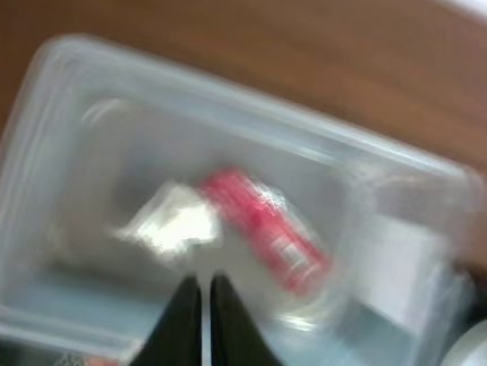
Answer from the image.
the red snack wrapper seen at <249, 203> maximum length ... 5.7 inches
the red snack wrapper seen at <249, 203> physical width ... 1.9 inches
